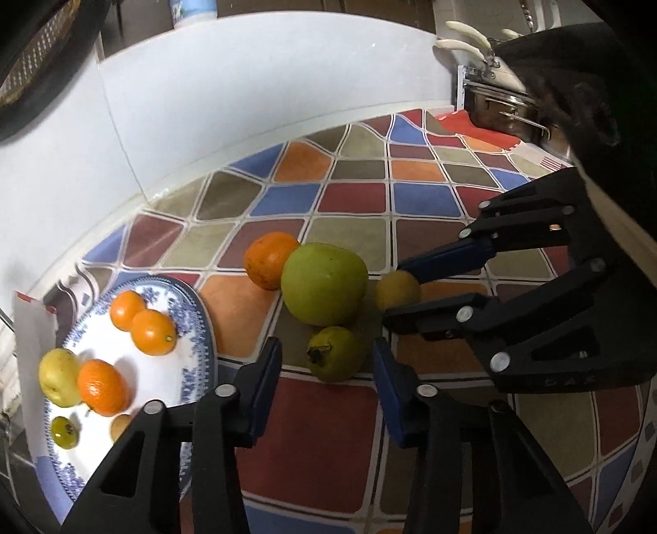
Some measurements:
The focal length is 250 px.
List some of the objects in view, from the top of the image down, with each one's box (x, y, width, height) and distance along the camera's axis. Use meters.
orange fruit: [244, 232, 56, 58]; 0.159 m
large green fruit: [281, 243, 87, 84]; 0.128 m
orange fruit: [109, 290, 37, 41]; 0.153 m
orange fruit: [130, 309, 47, 47]; 0.135 m
small green fruit: [308, 326, 59, 56]; 0.115 m

